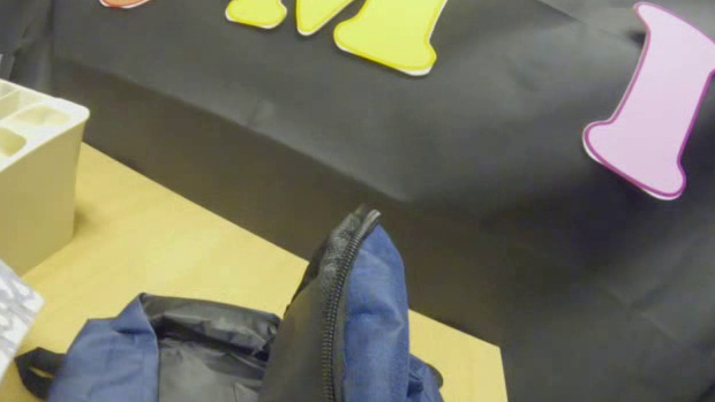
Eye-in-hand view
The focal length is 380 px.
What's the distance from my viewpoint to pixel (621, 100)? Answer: approximately 0.396m
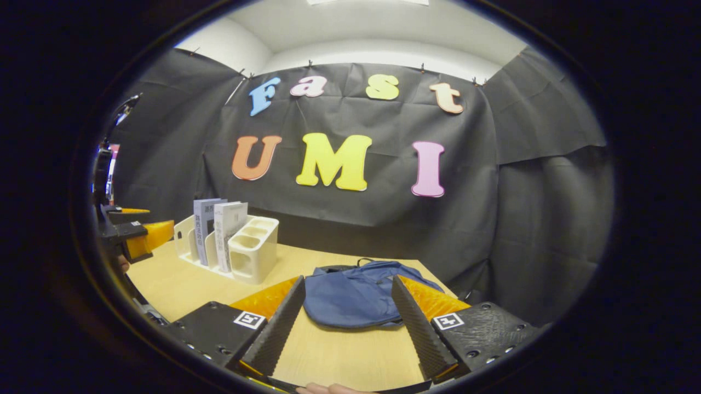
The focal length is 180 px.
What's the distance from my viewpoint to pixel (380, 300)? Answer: approximately 0.378m
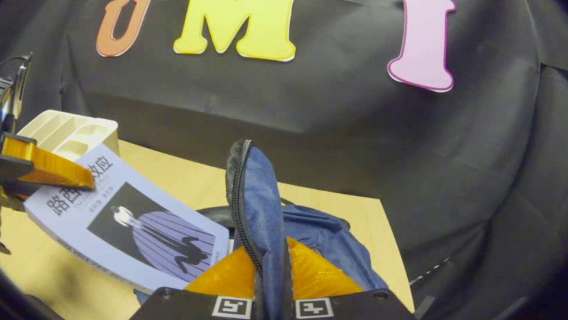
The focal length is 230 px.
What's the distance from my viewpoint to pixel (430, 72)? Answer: approximately 0.398m
